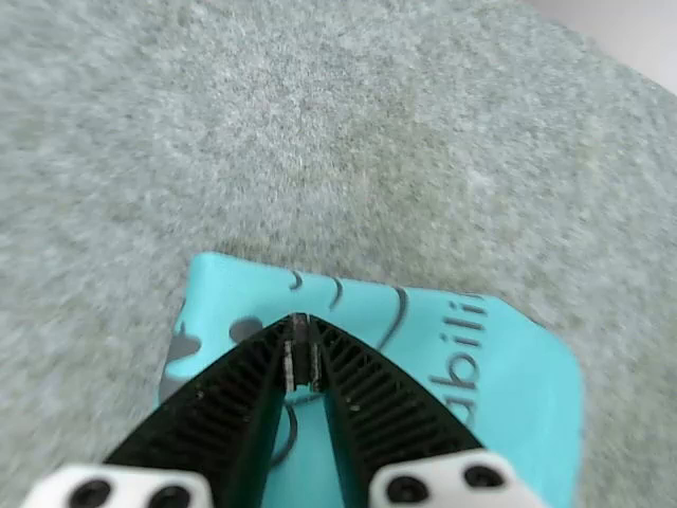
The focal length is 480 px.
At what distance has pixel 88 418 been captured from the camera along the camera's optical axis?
147 millimetres

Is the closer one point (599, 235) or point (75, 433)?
point (75, 433)

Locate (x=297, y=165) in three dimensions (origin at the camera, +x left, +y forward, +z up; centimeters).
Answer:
(1.1, 18.5, 3.2)

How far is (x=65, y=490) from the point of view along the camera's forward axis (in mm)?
70

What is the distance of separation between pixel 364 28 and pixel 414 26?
0.03 meters

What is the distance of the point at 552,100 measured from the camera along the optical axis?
0.24m

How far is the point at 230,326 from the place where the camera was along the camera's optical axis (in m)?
0.14

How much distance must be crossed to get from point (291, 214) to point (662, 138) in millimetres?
227

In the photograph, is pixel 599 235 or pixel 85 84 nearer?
pixel 85 84

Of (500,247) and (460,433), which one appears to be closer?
(460,433)

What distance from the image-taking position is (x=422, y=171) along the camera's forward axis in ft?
0.67

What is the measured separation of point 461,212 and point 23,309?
0.547 feet

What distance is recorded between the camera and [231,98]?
182 millimetres

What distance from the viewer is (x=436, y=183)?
0.21 meters

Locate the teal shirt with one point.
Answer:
[476,372]

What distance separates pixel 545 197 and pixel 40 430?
22.1 cm

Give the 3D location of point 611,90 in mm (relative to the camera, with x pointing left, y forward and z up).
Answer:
(-154, 260, 85)

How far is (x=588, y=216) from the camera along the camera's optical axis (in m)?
0.24
